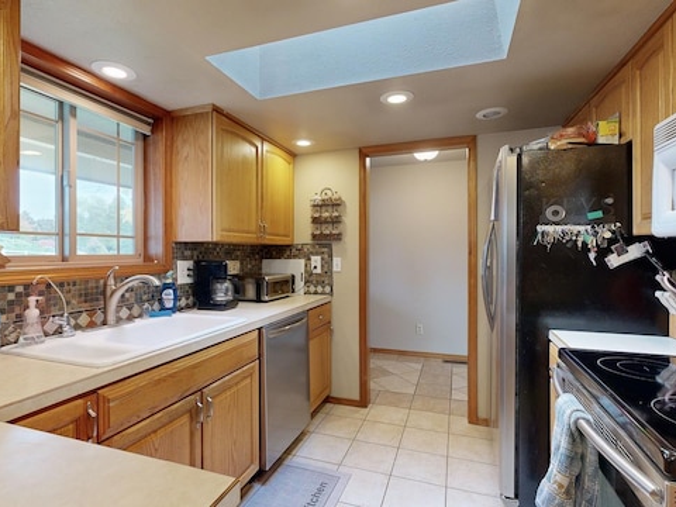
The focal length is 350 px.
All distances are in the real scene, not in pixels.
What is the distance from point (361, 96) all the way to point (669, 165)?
1.30 meters

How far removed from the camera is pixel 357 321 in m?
2.78

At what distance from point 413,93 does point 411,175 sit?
215 cm

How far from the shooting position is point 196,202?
79.9 inches

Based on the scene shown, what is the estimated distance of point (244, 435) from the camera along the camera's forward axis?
1.71 meters

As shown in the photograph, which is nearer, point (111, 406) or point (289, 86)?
point (111, 406)

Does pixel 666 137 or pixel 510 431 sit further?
pixel 510 431

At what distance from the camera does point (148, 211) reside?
2065mm

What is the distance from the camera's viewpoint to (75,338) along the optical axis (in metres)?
1.45

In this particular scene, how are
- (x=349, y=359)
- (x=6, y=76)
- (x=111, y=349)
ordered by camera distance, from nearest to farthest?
(x=6, y=76), (x=111, y=349), (x=349, y=359)

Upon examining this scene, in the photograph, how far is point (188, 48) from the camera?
1416mm

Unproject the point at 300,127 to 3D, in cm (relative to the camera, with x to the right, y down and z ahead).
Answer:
(-25, -83, 232)

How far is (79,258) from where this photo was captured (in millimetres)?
1710

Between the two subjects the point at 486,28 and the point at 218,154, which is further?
the point at 218,154

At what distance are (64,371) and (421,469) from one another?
182 cm

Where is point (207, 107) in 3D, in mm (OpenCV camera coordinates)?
(-736, -823, 1972)

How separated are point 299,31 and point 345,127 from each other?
3.32 feet

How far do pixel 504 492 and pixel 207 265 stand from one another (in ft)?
6.55

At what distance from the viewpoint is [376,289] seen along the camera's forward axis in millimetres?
4113

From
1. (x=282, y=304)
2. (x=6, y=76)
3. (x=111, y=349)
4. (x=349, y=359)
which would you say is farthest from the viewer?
(x=349, y=359)

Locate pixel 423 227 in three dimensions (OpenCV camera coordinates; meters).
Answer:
(0.95, -0.29, 3.91)

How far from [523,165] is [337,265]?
1.60m

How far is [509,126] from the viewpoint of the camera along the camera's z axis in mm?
2303
